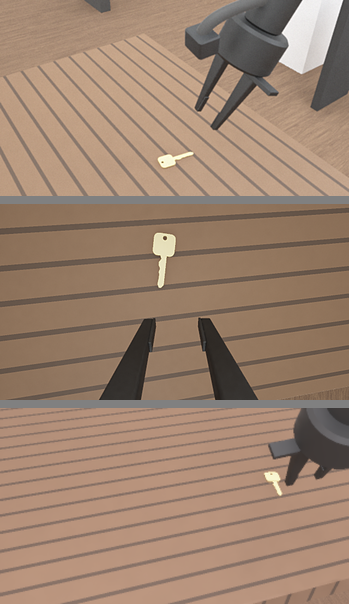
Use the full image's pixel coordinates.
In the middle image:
From where the picture was taken, the key at (163, 252) is about 0.16 metres away.
From where the picture was taken, point (289, 396) is about 0.20 metres away.
From where the picture was taken, point (80, 334) is about 0.16 metres away.
From where the picture was taken, point (53, 318) is about 0.16 metres away.
From where the picture was taken, point (8, 270) is about 0.15 metres away.
From where the picture was taken, point (111, 247) is about 0.15 metres away.
Judging by eye, point (64, 287) is 0.15 metres from the camera.
From point (324, 300) to the key at (163, 252) it is 0.18 metres.
